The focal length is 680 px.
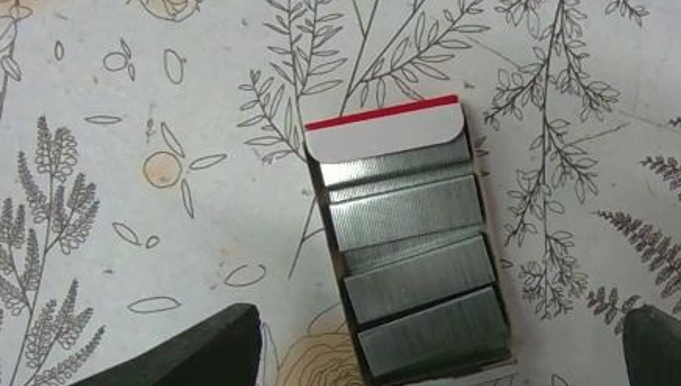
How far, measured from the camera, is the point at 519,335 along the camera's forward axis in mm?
175

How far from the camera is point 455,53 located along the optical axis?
0.563 feet

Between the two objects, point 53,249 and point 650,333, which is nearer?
point 650,333

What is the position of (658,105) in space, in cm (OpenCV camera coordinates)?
(8.3, -2.3, 16.9)

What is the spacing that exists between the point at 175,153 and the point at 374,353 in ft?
0.23

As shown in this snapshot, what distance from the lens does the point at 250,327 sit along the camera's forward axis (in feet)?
0.48

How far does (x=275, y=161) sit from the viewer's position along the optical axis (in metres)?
0.18

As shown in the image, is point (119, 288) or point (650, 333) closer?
point (650, 333)

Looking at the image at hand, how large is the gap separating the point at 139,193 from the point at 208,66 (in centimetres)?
3.6

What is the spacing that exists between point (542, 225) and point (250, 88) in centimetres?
8.2

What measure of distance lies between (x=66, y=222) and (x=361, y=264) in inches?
2.97

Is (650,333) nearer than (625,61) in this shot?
Yes

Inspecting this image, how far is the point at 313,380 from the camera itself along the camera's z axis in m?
0.18

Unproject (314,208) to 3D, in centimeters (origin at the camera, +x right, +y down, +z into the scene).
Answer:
(-0.6, 0.4, 17.7)

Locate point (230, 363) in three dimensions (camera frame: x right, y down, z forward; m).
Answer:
(-0.021, 0.033, 0.134)

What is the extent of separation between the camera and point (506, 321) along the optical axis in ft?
0.55

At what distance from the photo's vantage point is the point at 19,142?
0.594 feet

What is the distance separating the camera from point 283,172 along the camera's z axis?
177 millimetres

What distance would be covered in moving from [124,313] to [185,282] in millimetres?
18

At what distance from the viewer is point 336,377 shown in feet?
0.59

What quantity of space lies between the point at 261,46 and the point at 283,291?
6.2 centimetres
